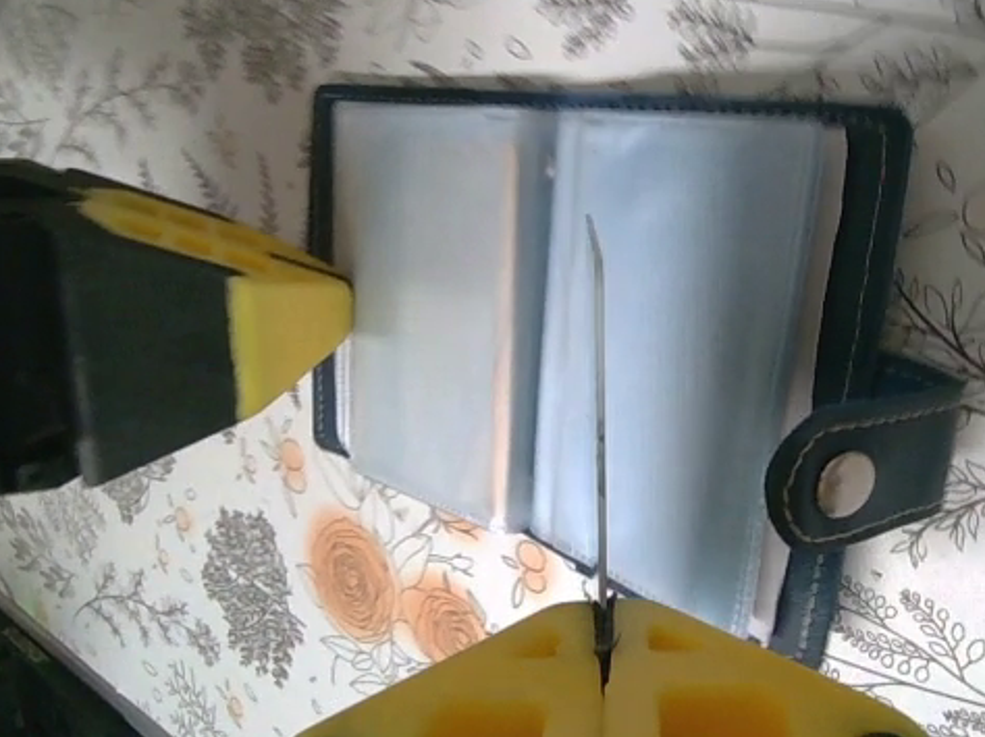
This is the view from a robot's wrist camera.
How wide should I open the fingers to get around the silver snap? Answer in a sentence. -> My estimate is 0.4 inches.
